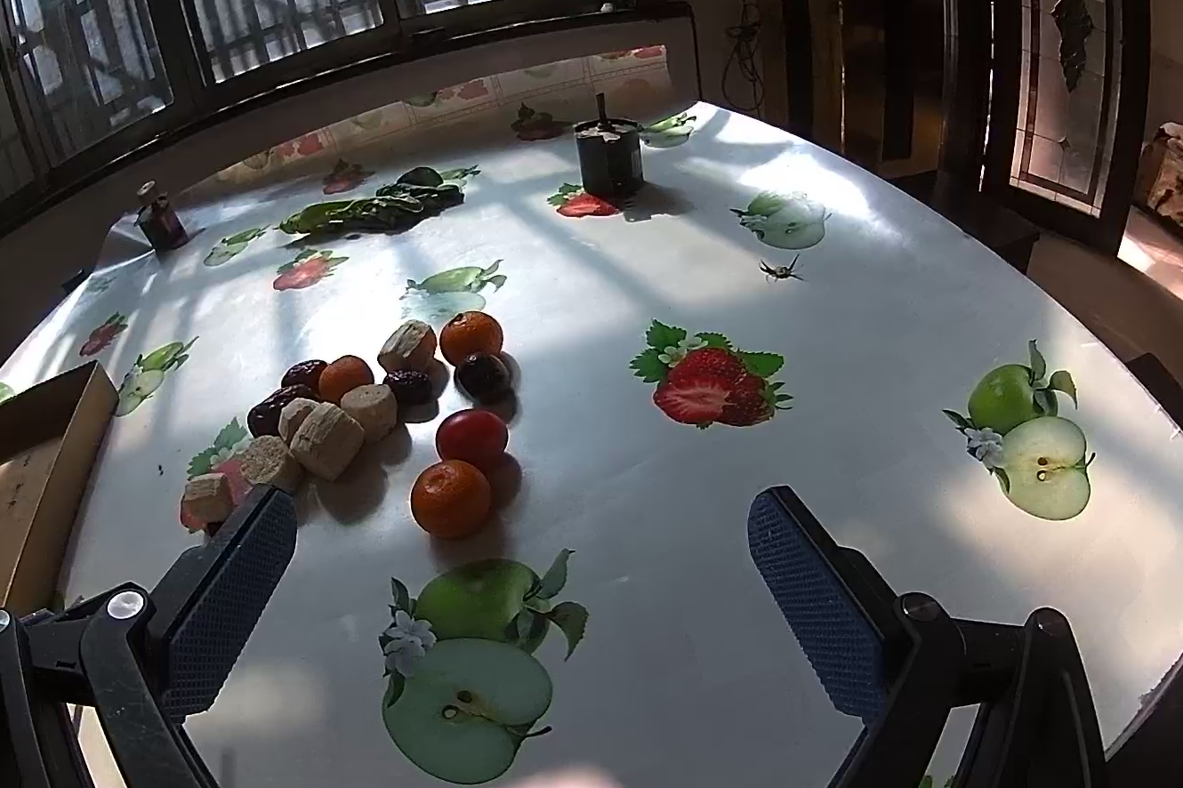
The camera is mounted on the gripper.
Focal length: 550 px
Between the dark round fruit at (483, 375) and the red tomato at (473, 436), the more distant from the lens is the dark round fruit.
Between the small orange at (453, 492) and the dark round fruit at (483, 375), the distance is eighty millimetres.
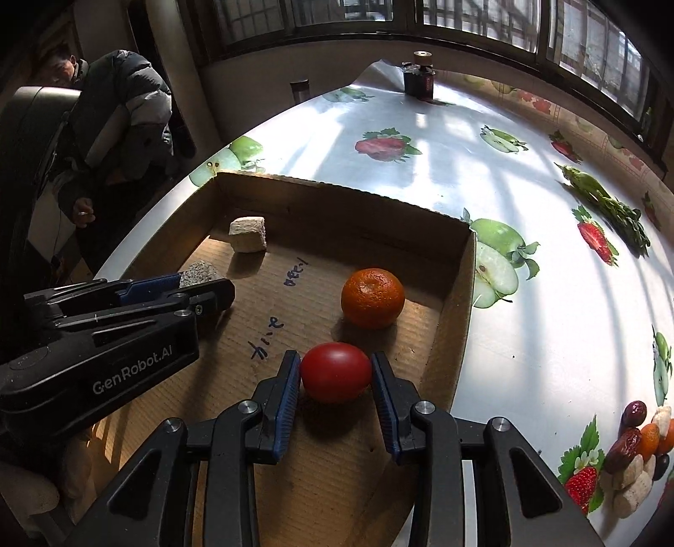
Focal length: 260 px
Between the orange at (373, 295) and the small red tomato at (335, 371), the more distant from the lens is the orange.
Between the orange at (373, 295) and the cardboard box at (335, 490), the distance is one hundred one millimetres.
